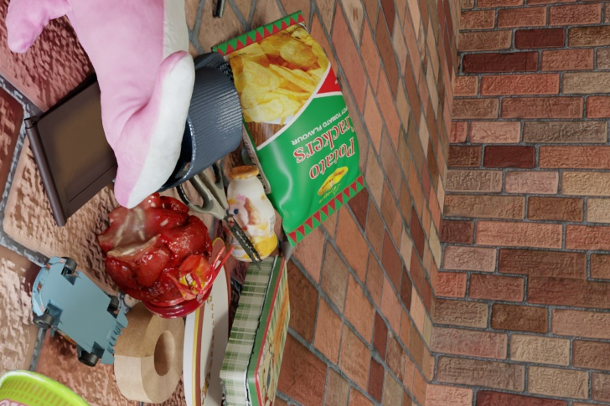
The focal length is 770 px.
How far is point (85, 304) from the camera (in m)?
0.593
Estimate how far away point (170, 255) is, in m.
0.621
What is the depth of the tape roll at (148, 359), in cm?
73.2
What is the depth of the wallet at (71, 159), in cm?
62.5
